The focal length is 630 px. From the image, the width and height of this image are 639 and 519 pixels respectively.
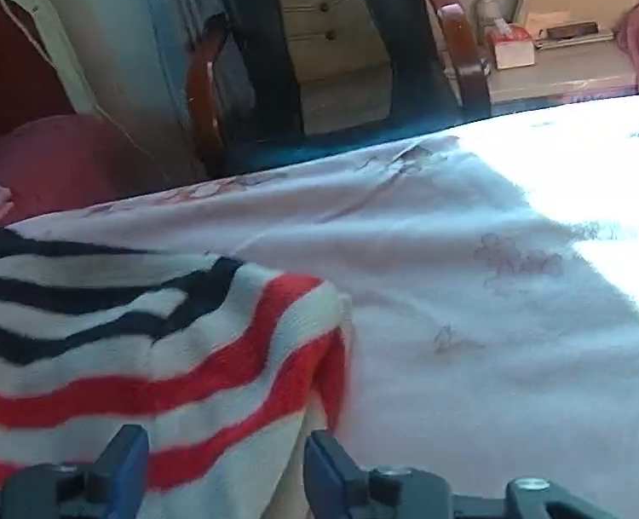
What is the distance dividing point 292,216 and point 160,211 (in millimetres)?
87

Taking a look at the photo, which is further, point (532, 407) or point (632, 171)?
point (632, 171)

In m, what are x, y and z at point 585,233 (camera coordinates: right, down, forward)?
(0.127, -0.013, 0.284)

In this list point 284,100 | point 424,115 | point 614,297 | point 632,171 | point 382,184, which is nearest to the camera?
point 614,297

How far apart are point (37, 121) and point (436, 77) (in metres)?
1.067

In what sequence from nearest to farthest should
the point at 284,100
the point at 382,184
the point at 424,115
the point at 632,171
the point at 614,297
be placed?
the point at 614,297
the point at 632,171
the point at 382,184
the point at 424,115
the point at 284,100

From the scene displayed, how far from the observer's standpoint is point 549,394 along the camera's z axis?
0.221 metres

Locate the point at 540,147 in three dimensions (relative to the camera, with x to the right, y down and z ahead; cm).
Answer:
(12.8, -6.4, 34.7)

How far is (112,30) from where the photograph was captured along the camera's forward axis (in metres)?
1.535

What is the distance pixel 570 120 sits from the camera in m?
0.363

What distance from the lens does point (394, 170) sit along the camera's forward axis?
363 mm

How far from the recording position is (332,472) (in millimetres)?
109

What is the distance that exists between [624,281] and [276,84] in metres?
1.261

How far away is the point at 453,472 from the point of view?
206mm

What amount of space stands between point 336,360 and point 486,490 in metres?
0.077

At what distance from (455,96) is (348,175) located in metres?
0.923

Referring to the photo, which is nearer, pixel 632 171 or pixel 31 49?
pixel 632 171

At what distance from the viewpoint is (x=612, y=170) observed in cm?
31.8

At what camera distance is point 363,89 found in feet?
4.377

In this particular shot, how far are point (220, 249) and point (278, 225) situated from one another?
34mm

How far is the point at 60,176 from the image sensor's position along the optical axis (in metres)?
1.408

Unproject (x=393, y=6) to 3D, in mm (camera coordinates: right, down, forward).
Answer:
(178, -570, 1355)
